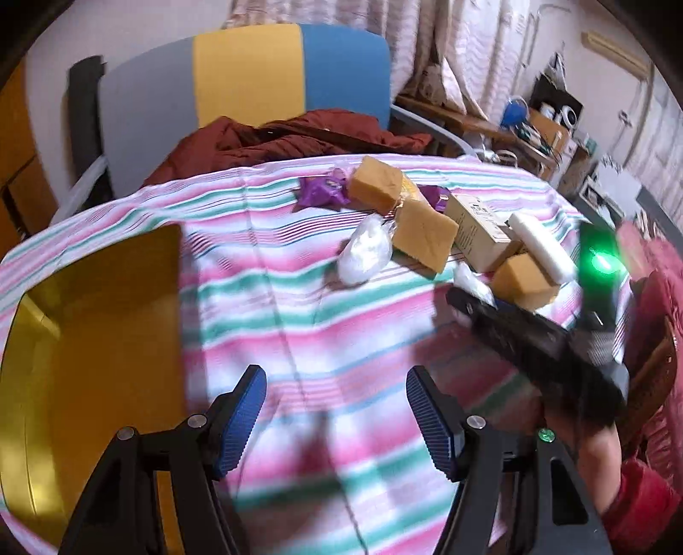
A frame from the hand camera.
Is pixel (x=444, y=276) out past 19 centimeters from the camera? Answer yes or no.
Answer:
Yes
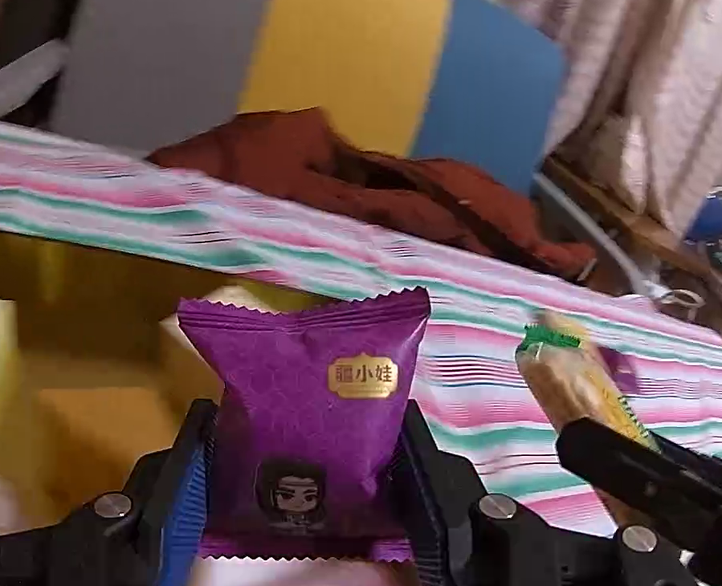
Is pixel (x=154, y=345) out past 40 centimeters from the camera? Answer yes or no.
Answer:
No
